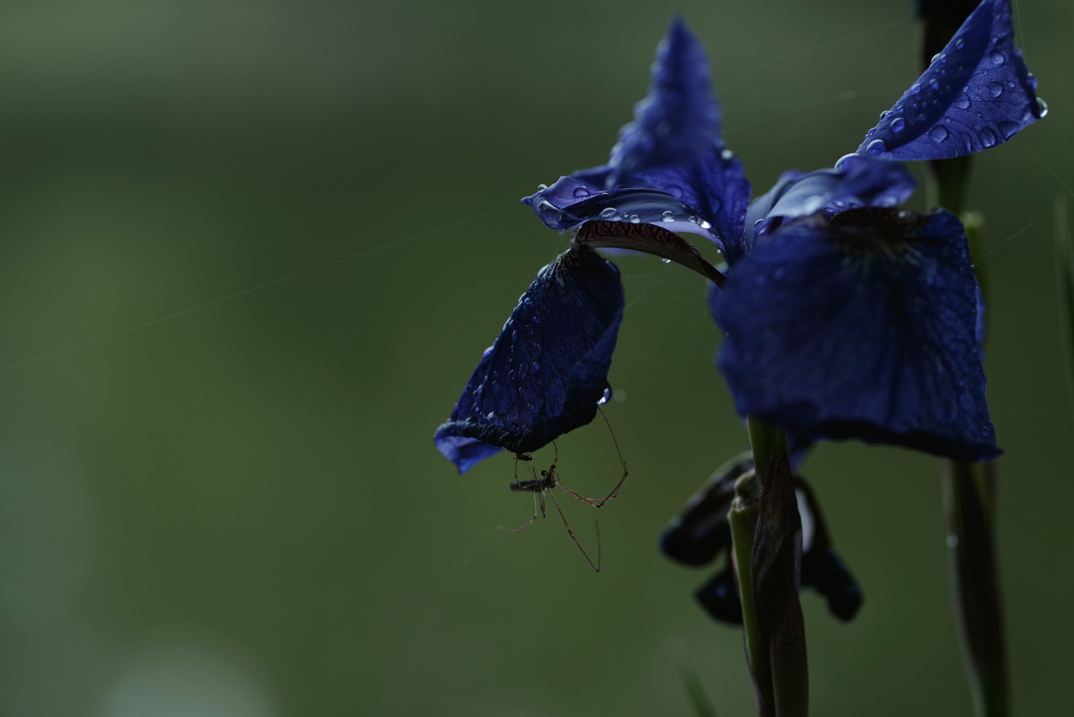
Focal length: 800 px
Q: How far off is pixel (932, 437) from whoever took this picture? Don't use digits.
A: ten centimetres
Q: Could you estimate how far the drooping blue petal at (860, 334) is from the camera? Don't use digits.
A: eleven centimetres
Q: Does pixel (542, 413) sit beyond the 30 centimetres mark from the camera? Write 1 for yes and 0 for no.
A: 0
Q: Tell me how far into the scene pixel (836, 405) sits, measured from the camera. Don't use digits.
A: ten centimetres
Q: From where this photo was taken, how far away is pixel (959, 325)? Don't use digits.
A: eleven centimetres
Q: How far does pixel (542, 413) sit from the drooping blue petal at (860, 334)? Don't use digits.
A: five centimetres
